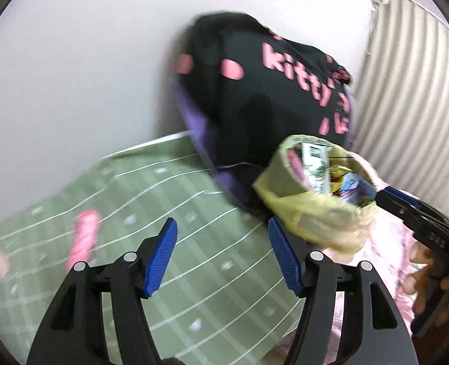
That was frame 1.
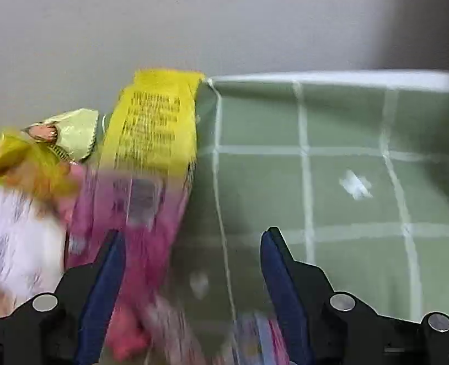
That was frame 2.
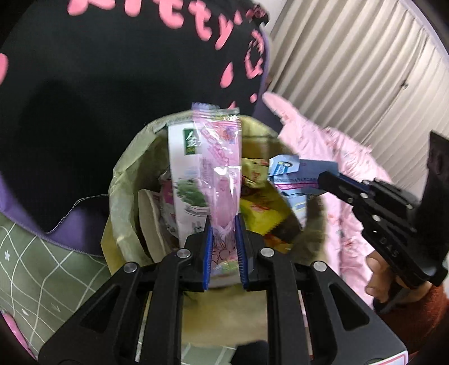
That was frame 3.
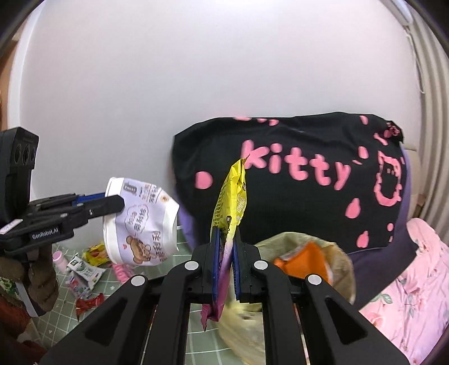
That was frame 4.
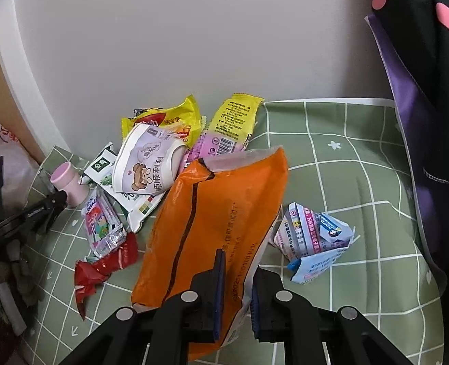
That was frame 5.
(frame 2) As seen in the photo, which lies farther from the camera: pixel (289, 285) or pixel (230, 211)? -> It's pixel (230, 211).
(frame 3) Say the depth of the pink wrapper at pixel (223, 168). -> 115 mm, roughly.
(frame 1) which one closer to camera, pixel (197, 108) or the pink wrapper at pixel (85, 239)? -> It's the pink wrapper at pixel (85, 239).
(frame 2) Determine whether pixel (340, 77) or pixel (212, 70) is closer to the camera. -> Pixel (340, 77) is nearer.
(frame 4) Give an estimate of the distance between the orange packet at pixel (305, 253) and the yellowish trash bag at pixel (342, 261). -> 74 mm
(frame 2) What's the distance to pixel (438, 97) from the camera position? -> Looks like 141 mm.
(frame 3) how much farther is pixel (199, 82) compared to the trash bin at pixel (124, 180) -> 112 mm.
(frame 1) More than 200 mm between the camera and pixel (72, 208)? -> Yes
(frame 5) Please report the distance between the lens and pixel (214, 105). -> Roughly 256 mm.
